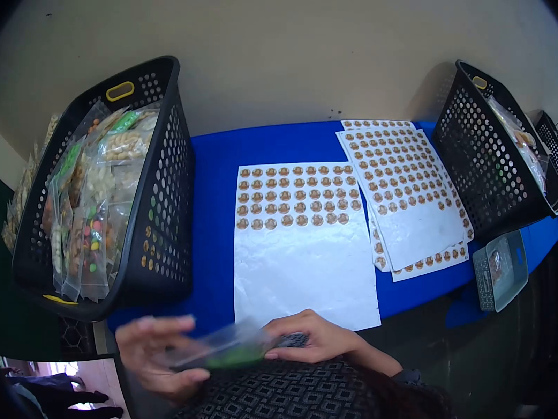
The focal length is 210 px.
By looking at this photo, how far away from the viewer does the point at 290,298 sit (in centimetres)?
47.1

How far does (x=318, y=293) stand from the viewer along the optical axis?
1.568 feet

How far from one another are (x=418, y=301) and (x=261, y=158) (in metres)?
0.617

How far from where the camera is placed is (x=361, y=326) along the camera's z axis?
43.0 cm

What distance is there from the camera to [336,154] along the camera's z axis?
0.640 m

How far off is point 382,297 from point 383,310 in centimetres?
3.4

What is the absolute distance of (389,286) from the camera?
18.50 inches

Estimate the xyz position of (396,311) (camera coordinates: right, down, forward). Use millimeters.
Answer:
(296, 260, 440)

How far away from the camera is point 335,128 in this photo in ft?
2.244

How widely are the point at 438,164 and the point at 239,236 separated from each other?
725 millimetres

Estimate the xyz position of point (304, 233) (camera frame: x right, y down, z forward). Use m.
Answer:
(0.065, 0.060, 0.541)

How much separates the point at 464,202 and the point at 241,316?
73.4 centimetres

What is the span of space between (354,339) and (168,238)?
0.324 meters

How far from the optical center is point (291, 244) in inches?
20.87

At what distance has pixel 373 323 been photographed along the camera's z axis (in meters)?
0.429

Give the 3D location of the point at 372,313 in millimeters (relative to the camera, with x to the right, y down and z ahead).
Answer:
(225, 253, 441)

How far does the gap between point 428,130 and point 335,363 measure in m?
0.871

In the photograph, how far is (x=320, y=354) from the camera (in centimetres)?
19.9
